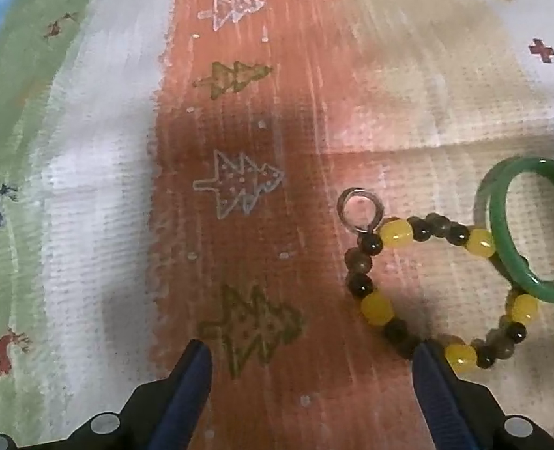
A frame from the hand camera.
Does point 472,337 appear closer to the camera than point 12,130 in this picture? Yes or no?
yes

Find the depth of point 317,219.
approx. 17.4 centimetres

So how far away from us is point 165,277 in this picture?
approx. 16.9 centimetres

